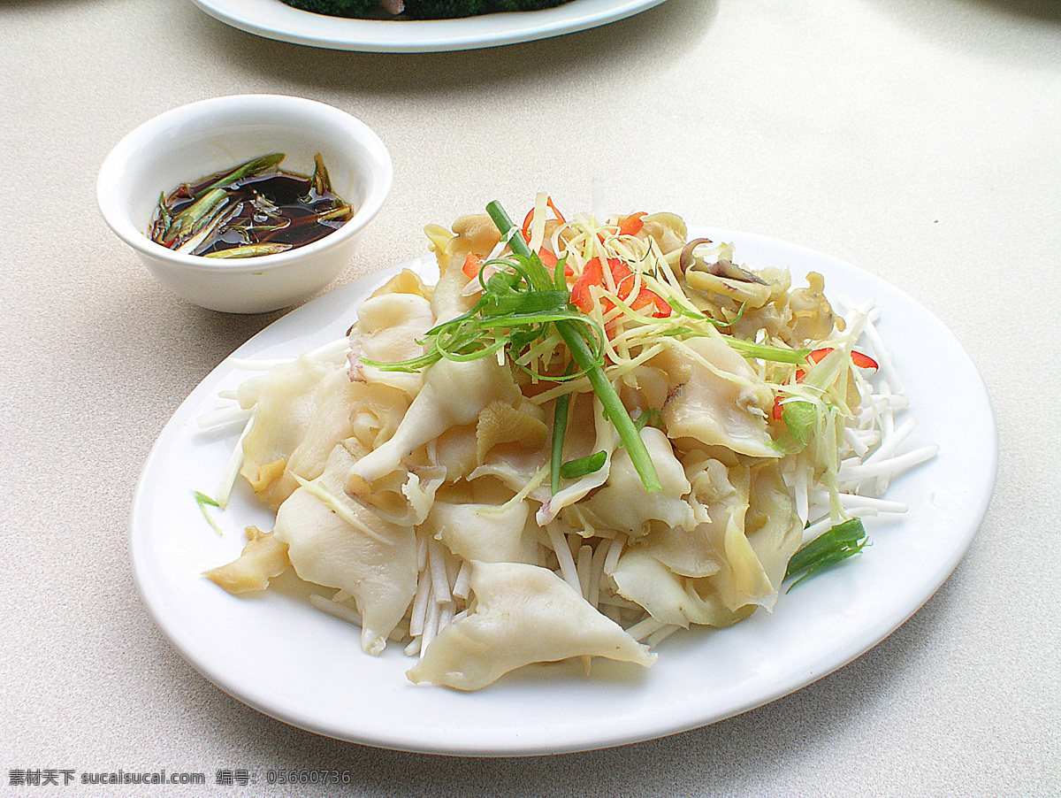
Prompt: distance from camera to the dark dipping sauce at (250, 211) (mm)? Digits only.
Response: 504

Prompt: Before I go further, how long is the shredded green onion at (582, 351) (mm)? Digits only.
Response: 102

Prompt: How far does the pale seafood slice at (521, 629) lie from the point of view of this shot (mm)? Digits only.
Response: 339

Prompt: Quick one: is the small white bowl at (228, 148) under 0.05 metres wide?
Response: no

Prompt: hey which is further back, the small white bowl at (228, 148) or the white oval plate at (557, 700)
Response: small white bowl

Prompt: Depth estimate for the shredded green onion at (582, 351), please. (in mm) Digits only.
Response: 363

